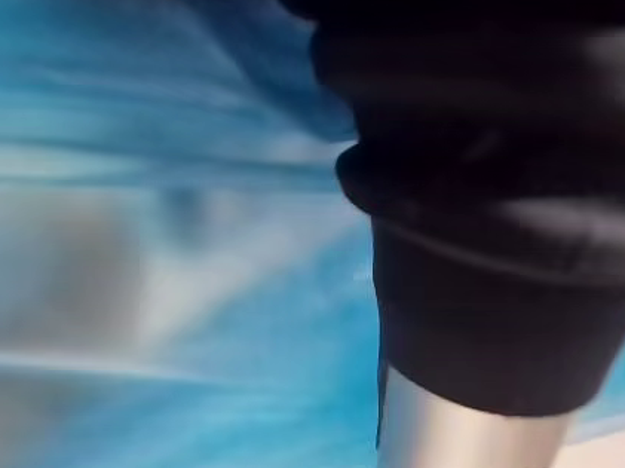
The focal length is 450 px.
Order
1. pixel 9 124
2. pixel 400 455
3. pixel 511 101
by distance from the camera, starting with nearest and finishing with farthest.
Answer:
pixel 511 101 < pixel 400 455 < pixel 9 124

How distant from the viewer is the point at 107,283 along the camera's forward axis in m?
0.128

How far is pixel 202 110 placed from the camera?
117 millimetres

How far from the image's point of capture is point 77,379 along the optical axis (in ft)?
0.446

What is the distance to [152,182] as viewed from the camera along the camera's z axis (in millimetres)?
122

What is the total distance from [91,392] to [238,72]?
104 mm

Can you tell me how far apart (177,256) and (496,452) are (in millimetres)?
96

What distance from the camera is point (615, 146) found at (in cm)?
4.8

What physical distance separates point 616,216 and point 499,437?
3.9cm

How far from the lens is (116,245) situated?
0.415 ft

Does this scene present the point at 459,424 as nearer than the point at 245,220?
Yes

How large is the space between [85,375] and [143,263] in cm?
4.0

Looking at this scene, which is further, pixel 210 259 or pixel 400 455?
pixel 210 259

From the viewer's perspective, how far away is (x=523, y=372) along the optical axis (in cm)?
6.2

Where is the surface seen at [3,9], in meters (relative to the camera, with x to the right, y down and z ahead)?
(-0.063, -0.046, 0.099)

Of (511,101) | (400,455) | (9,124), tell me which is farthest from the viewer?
(9,124)

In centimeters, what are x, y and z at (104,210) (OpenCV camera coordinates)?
(-5.4, -0.6, 12.1)

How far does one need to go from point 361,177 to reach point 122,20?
72 millimetres

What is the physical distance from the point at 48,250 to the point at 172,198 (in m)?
0.035

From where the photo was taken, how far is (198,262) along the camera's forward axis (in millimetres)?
131

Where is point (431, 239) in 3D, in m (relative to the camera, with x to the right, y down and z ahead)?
(0.016, 0.001, 0.060)

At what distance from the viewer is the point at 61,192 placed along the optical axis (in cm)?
11.6
